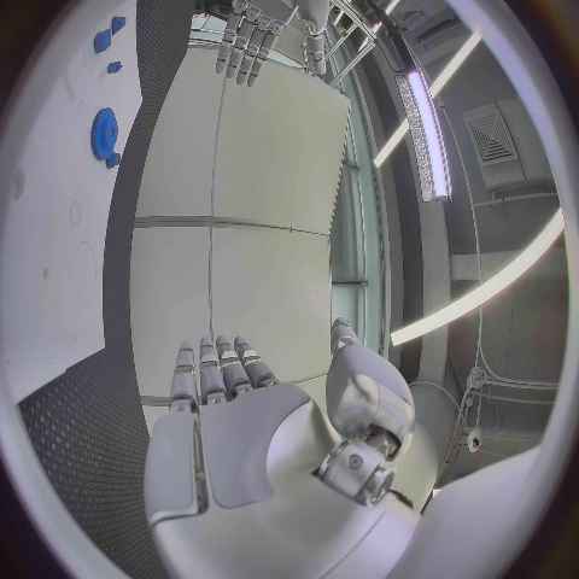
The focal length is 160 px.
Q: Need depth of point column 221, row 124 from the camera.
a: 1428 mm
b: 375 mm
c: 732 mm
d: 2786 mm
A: c
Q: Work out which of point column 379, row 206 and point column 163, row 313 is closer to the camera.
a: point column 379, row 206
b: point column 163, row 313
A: b
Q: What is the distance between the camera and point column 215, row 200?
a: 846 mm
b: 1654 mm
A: a
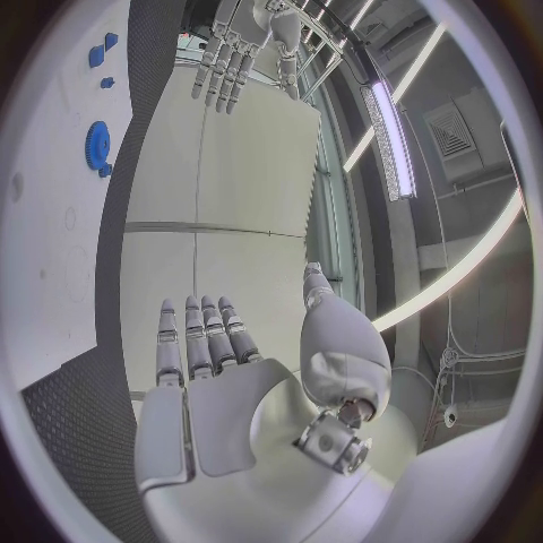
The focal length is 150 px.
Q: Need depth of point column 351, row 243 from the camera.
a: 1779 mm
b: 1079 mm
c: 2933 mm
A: a
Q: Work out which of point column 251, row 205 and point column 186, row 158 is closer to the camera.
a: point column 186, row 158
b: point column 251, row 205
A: a
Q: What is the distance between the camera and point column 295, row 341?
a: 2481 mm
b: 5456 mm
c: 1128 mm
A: c
